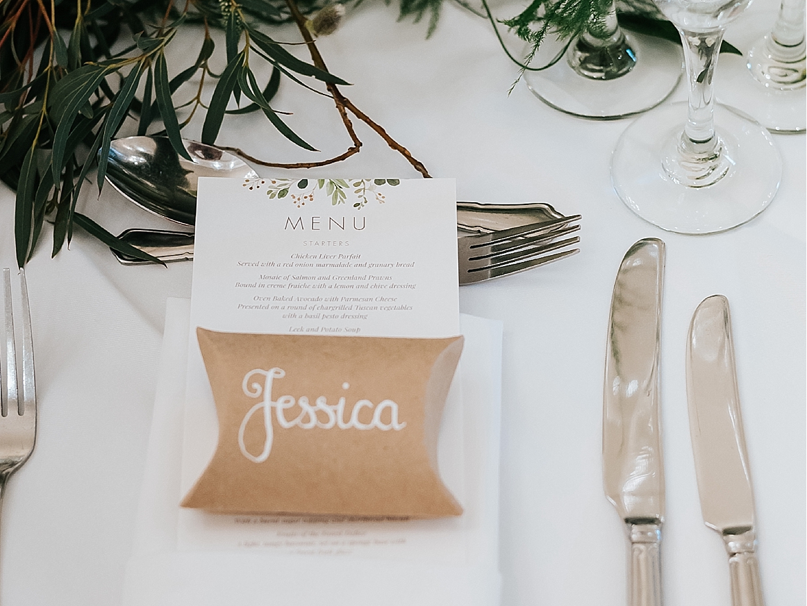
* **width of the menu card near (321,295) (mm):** 108
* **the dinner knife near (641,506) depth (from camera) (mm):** 480
